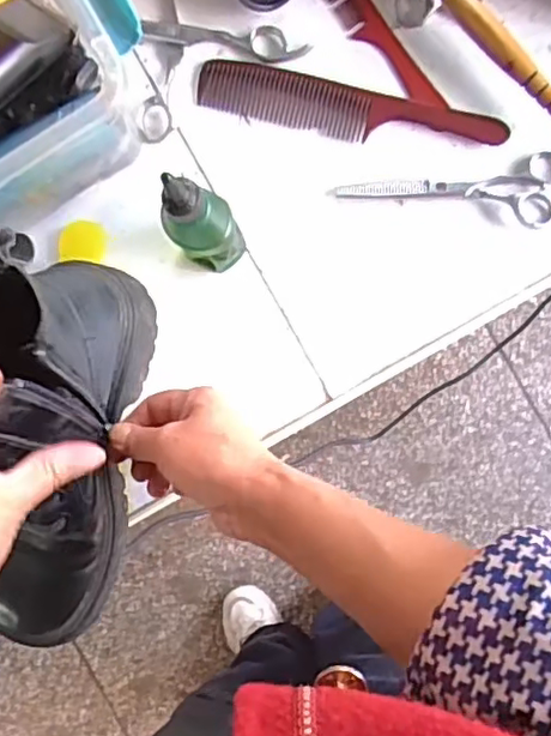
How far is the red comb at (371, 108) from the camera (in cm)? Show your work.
Opposite edges: (198, 72), (506, 141)
Physical span ≈ 21.3 cm
Apparent span = √((506 − 198)² + (141 − 72)²) = 316 px
Focal length ≈ 700 px
Depth = focal length × physical span ÷ apparent span = 700 × 21.3 ÷ 316 = 47.2 cm
